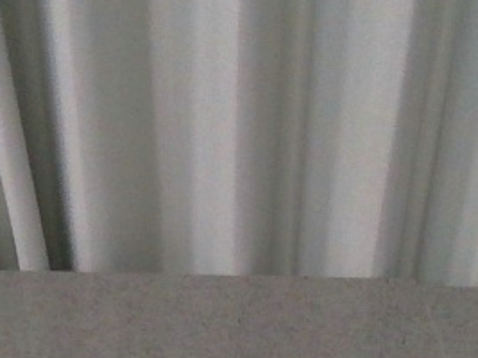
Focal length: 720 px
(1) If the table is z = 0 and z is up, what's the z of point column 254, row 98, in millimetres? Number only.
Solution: 172
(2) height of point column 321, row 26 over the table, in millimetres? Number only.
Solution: 226
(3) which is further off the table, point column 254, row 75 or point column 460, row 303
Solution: point column 254, row 75
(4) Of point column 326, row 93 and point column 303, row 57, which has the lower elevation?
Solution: point column 326, row 93
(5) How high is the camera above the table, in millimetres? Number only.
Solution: 355
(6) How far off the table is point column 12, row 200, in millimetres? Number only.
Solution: 74
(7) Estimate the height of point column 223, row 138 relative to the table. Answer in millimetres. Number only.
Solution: 135
